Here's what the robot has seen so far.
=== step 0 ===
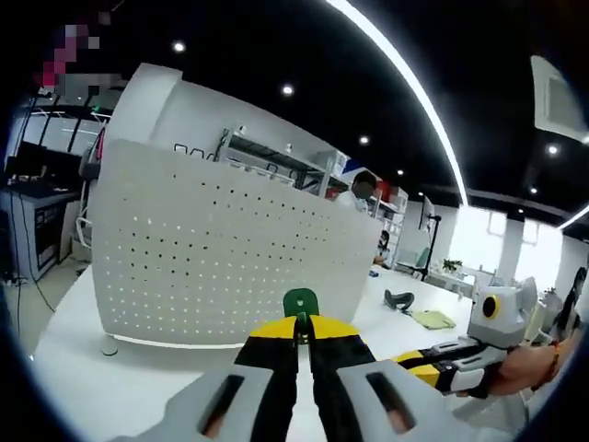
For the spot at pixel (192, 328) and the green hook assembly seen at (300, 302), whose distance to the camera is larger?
The spot at pixel (192, 328)
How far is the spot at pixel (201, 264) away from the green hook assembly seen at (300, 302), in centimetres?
24.3 centimetres
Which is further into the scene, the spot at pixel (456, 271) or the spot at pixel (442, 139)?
The spot at pixel (456, 271)
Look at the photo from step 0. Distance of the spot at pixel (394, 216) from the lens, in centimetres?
464.0 centimetres
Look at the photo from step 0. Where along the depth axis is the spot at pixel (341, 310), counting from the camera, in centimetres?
55.7 centimetres
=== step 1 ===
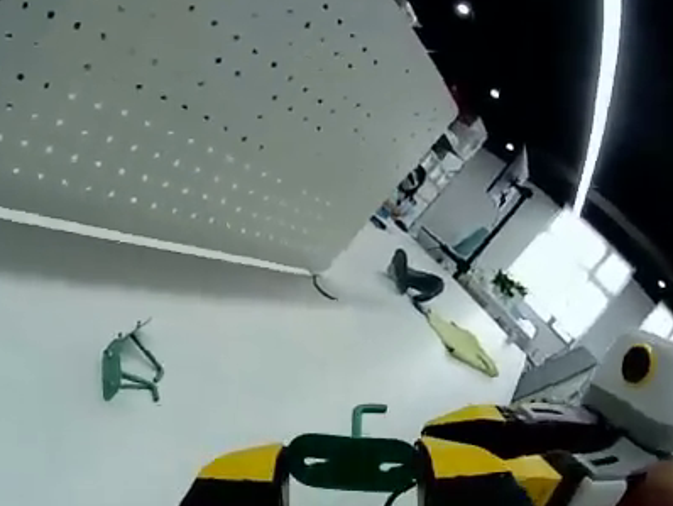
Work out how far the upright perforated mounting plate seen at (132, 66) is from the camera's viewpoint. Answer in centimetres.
22.6 centimetres
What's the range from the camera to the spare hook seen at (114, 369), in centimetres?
19.6 centimetres
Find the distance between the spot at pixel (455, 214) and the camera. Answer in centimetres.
521.5 centimetres
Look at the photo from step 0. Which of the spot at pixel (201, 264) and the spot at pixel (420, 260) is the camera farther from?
The spot at pixel (420, 260)
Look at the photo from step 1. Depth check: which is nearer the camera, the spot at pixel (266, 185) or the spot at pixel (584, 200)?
The spot at pixel (266, 185)
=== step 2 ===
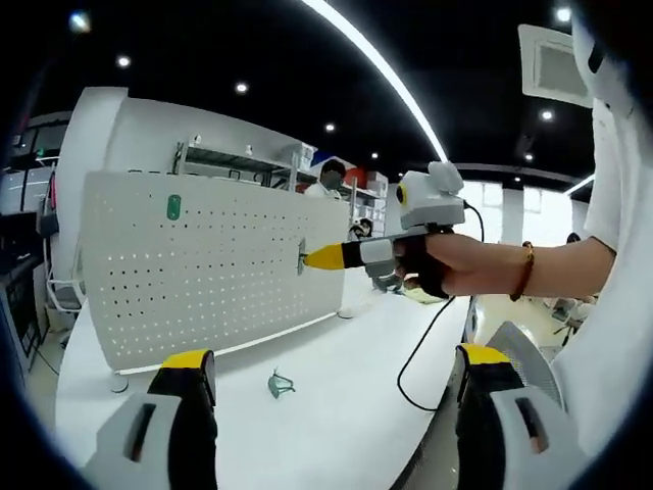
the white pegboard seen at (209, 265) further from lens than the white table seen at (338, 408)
Yes
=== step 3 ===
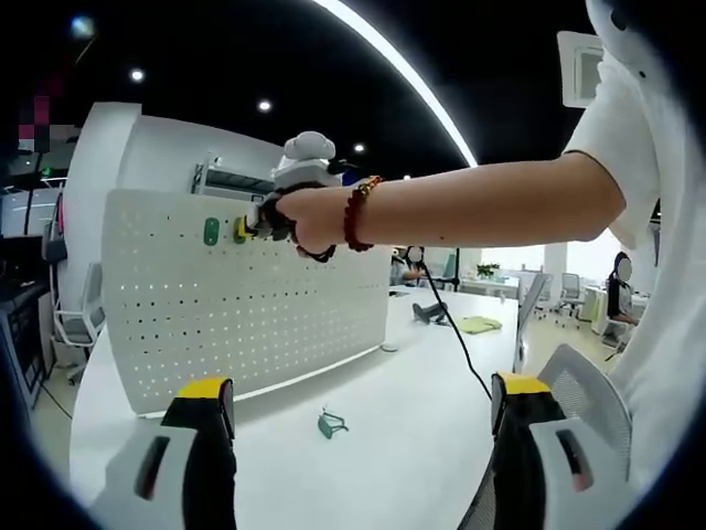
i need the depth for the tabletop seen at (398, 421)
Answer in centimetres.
35.5 centimetres
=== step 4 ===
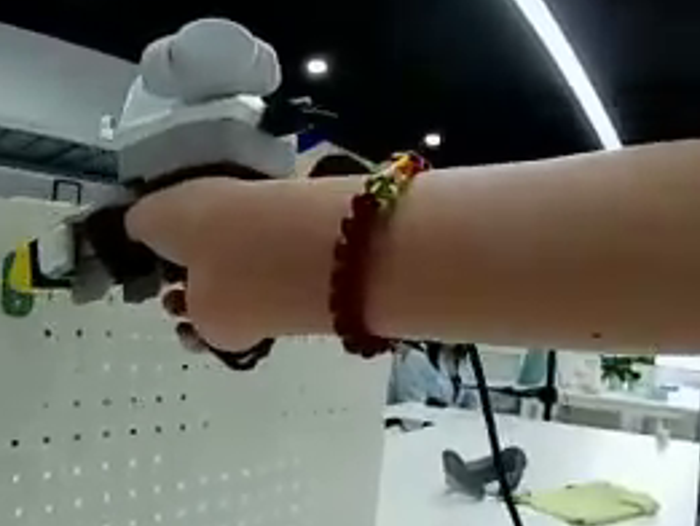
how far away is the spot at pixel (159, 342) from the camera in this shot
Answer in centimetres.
44.0 centimetres
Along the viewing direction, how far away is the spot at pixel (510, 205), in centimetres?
15.8 centimetres
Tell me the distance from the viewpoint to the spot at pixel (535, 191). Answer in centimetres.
15.7 centimetres
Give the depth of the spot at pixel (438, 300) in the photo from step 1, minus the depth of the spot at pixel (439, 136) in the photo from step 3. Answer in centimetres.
-201.3 centimetres
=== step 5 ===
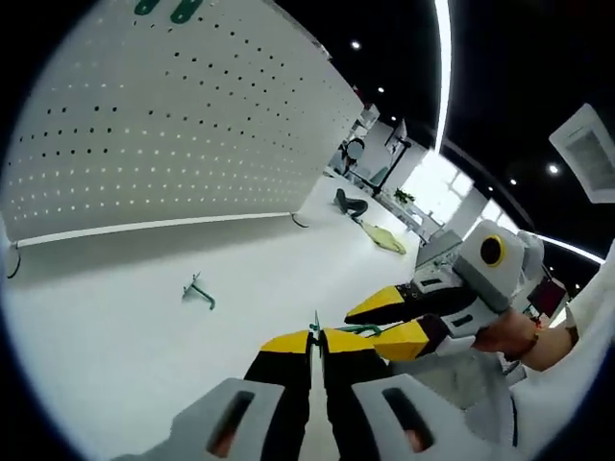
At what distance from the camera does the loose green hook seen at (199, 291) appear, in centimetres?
22.5 centimetres
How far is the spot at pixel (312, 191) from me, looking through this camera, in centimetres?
92.9 centimetres
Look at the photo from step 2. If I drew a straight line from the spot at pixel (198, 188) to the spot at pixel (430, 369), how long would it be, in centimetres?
61.3 centimetres
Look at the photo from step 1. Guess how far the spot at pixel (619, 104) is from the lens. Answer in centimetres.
236.4 centimetres
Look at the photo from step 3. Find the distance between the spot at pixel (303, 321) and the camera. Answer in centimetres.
48.4 centimetres
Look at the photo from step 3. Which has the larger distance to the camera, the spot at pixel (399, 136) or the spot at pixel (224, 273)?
The spot at pixel (399, 136)
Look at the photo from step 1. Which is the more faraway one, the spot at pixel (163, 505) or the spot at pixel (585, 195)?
The spot at pixel (585, 195)
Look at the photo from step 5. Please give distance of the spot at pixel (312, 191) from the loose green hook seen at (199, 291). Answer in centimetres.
77.0 centimetres
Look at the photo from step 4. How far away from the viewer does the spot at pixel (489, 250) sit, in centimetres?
15.7 centimetres
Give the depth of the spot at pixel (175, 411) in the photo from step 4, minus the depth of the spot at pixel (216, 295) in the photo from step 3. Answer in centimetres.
11.7 centimetres
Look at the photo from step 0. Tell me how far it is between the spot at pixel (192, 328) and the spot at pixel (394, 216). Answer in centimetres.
510.6 centimetres
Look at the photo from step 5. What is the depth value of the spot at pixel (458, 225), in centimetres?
462.3 centimetres
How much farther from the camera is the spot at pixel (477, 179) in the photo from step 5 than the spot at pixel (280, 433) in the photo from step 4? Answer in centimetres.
358.0 centimetres
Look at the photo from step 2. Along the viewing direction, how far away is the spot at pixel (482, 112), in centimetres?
223.2 centimetres
